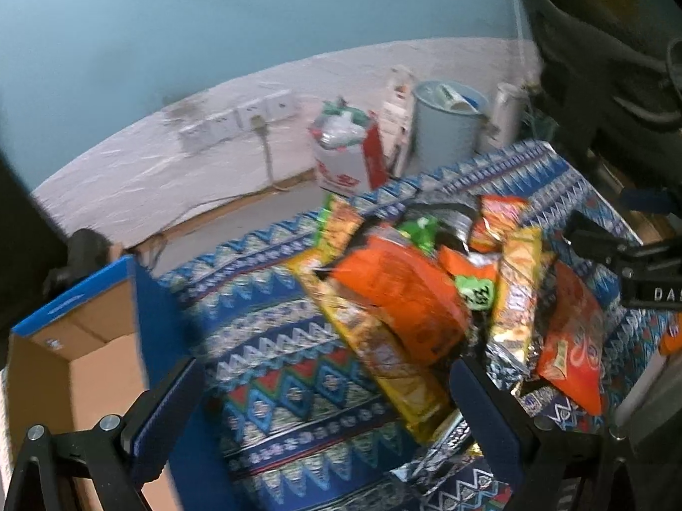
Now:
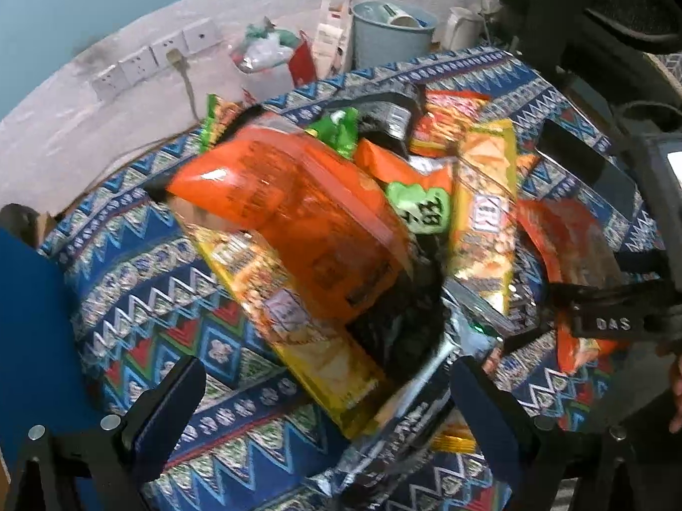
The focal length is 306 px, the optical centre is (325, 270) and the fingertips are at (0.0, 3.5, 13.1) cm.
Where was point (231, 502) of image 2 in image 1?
[331, 489]
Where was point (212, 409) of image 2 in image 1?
[324, 422]
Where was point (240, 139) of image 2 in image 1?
[374, 247]
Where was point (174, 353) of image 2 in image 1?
[298, 382]
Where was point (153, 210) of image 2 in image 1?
[274, 274]
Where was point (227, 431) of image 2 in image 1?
[334, 437]
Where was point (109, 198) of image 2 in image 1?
[234, 258]
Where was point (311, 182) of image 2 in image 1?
[417, 279]
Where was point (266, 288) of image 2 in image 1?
[373, 341]
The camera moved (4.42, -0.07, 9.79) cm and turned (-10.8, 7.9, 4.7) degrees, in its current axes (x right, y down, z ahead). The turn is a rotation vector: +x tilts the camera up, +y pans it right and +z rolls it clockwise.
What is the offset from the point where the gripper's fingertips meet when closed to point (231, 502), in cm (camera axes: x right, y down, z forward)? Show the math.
In image 1: (331, 489)
Lens distortion: too large to triangulate
Estimated depth ≈ 14.1 cm
Right of the camera ≈ -5.8 cm
Down from the camera ≈ 14.3 cm
Offset = (right, down, depth) - fingertips = (-5.8, 14.3, 14.1) - (0.0, 3.5, 13.1) = (-5.8, 10.8, 1.0) cm
Between the fingers? no
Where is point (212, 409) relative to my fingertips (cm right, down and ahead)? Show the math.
In image 1: (324, 422)
Lens distortion: too large to triangulate
Estimated depth ≈ 17.0 cm
Right of the camera ≈ -7.2 cm
Down from the camera ≈ 8.9 cm
Offset = (right, down, depth) - fingertips = (-7.2, 8.9, 17.0) - (0.0, 3.5, 13.1) = (-7.2, 5.4, 3.9) cm
Between the fingers? no
